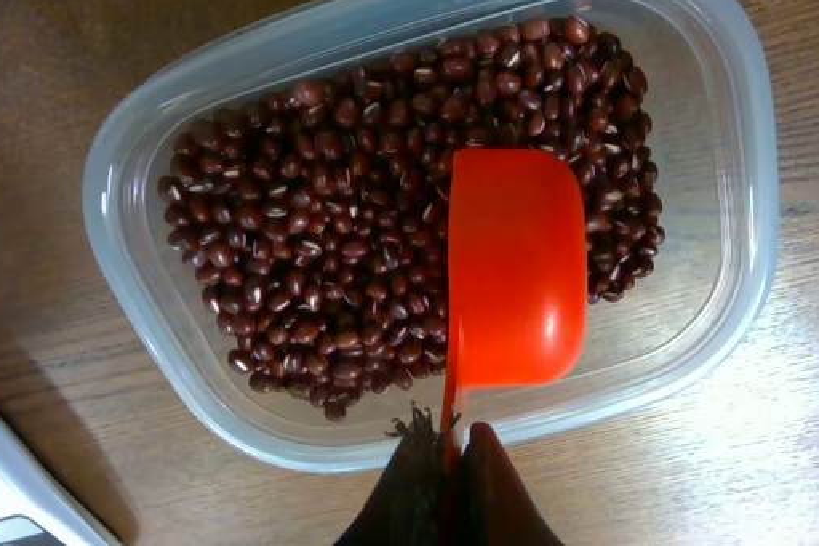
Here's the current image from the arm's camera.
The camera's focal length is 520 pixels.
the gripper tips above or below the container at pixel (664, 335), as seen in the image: below
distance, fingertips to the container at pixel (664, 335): 154 millimeters
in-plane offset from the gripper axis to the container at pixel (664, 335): right by 87 millimeters / down by 51 millimeters
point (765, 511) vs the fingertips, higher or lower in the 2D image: lower
